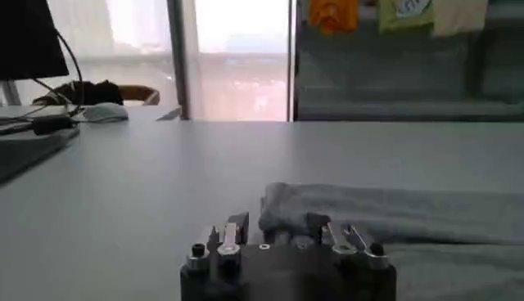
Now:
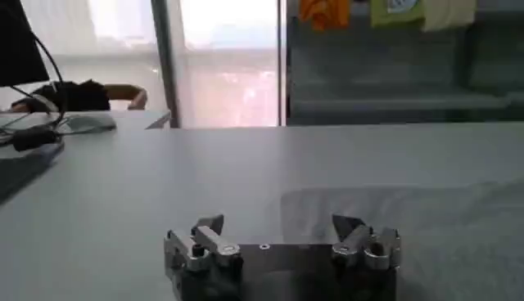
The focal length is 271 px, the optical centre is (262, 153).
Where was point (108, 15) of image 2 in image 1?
[126, 20]
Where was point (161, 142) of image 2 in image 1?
[171, 134]
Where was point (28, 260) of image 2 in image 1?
[41, 217]
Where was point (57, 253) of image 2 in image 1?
[67, 213]
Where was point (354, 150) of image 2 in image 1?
[356, 141]
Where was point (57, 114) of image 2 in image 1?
[74, 106]
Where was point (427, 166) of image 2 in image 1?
[428, 155]
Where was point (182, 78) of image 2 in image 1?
[195, 81]
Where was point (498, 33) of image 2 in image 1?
[510, 40]
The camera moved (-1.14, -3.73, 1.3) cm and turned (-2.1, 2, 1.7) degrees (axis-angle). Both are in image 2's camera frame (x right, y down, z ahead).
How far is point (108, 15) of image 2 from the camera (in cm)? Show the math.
Match in image 1: (126, 20)
Lens distortion: small
Without the rotation = (126, 20) rotated by (2.1, -2, -1.7) degrees = (107, 9)
Disparity in y = 9 - 15 = -6 px, too small to triangulate
Depth by eye: about 158.2 cm
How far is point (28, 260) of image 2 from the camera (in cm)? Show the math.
Match in image 1: (41, 217)
Lens distortion: small
Without the rotation = (41, 217) rotated by (2.1, -2, -1.7) degrees = (29, 215)
Disparity in y = 215 - 260 = -45 px
Pixels from centre = 215 - 153 = 62 px
Depth = (focal length * move down - pixels from centre * move ahead) / disparity = (271 * (-3.73) - 62 * 1.3) / (-45) = (-1010.83 - 80.6) / (-45) = -1091.43 / (-45) = 24.3 cm
